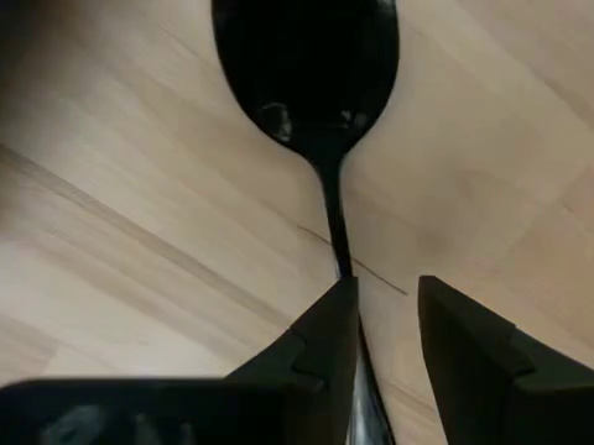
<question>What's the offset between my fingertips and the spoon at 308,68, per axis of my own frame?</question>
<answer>21 mm left, 56 mm up, 3 mm forward.</answer>
